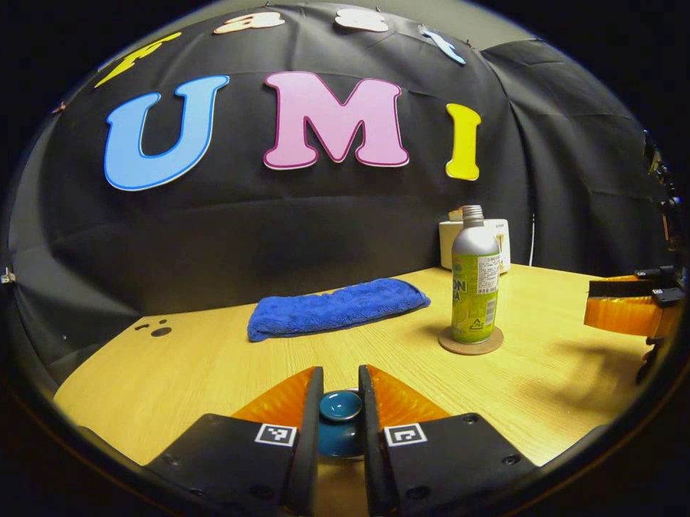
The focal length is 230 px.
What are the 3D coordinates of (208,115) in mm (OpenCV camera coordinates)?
(-294, -361, 344)

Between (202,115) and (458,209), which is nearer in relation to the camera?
(202,115)

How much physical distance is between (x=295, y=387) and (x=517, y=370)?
240 millimetres

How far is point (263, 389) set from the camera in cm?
22.2

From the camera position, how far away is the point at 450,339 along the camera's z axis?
0.28 metres

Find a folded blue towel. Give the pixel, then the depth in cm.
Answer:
(338, 307), 42.6 cm

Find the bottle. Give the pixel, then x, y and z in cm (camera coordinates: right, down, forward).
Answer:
(475, 287), at (15.1, 3.7, 23.4)

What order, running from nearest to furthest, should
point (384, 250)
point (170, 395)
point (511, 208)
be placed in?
point (170, 395), point (384, 250), point (511, 208)

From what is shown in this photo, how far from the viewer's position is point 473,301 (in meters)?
0.24

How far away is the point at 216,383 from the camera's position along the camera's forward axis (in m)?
0.23

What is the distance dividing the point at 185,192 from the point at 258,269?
0.883ft

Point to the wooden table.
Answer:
[550, 388]

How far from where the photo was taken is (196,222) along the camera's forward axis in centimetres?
42.5

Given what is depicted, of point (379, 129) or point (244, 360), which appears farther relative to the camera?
point (379, 129)

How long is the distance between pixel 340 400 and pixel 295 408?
2.6 centimetres

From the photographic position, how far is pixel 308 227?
52.7 cm

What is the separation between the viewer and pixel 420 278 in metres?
0.61

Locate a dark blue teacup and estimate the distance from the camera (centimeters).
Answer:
[340,439], 7.7 centimeters

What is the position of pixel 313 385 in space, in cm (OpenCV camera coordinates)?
(-1.7, 7.8, 10.6)

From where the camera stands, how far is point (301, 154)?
0.46 m

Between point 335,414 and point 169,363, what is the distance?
0.34 metres
